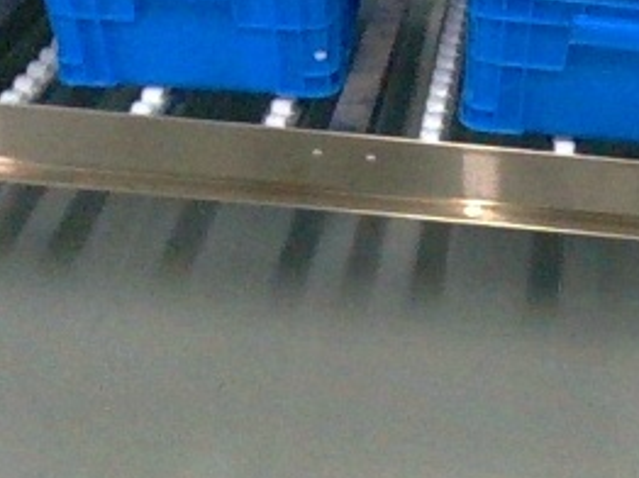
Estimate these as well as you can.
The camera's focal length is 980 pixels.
Input: How far into the scene is the spot at (491, 52), counting from the camera? [metres] Reply in plain English.
Output: Looks like 1.03 metres.
Input: How far from the spot at (491, 52) is the spot at (454, 167)? [metres] Reply in plain English.
Output: I get 0.12 metres.
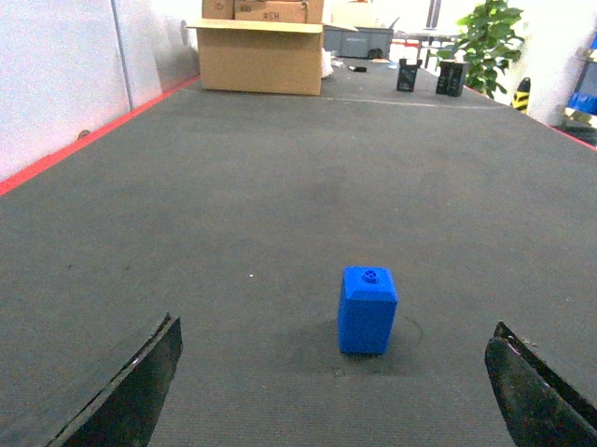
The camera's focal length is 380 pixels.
Input: How far into the scene is the spot at (164, 329), counting from the camera? [metres] Reply in plain English.
Output: Looks like 0.09 metres.
Input: How far from the spot at (513, 119) is the spot at (270, 404)? [metres] Reply in plain English.
Output: I get 1.30 metres.
